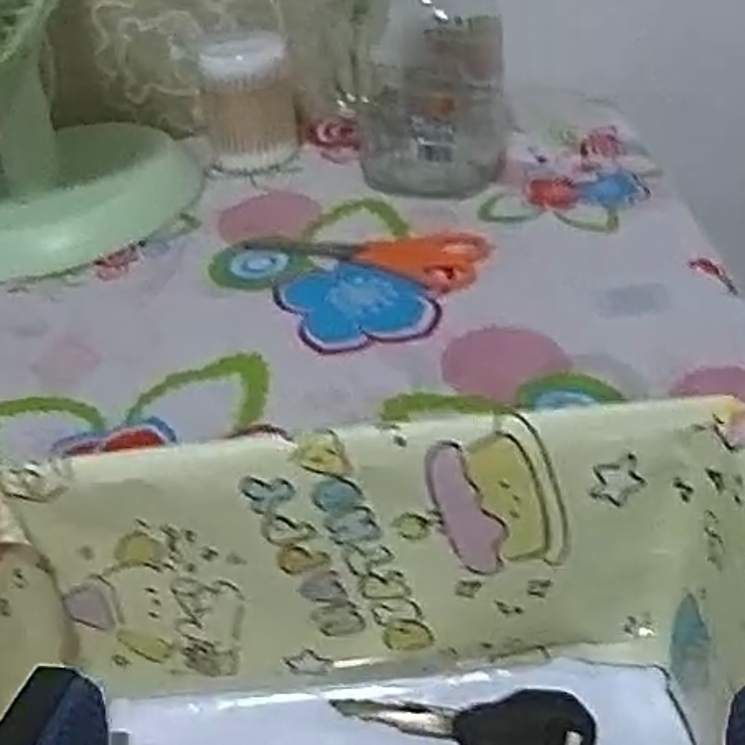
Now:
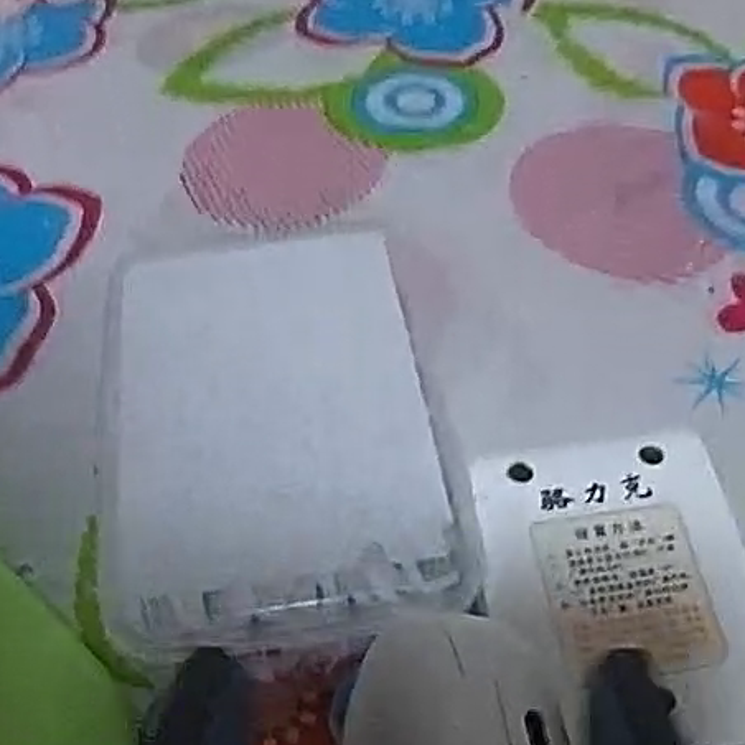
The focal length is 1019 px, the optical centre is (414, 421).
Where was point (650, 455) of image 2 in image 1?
out of view
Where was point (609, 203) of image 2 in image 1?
out of view
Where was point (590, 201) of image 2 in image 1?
out of view
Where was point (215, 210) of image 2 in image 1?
out of view
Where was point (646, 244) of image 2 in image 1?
out of view
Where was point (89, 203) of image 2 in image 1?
out of view
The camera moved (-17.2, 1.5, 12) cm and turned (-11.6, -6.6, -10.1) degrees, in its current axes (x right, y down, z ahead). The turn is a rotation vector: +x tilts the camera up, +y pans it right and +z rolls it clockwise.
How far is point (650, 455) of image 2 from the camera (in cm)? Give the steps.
Match in image 1: out of view, so can't triangulate
Estimated depth ≈ 16.8 cm
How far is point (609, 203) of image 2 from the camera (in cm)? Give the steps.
Match in image 1: out of view, so can't triangulate
Estimated depth ≈ 24.3 cm
